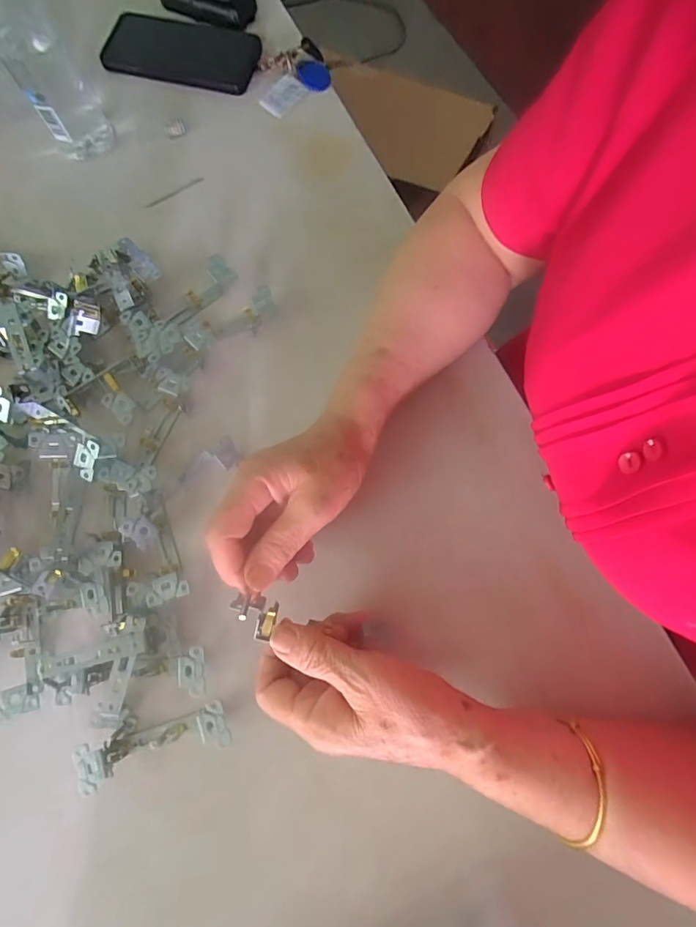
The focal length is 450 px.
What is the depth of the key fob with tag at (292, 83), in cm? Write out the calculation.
Endpoints: (259, 103), (326, 64)
Physical size ≈ 8.3 cm
Apparent size = √((326 - 259)² + (103 - 64)²) = 78 px
Depth = focal length · physical size / apparent size = 450 · 8.3 / 78 = 47.9 cm
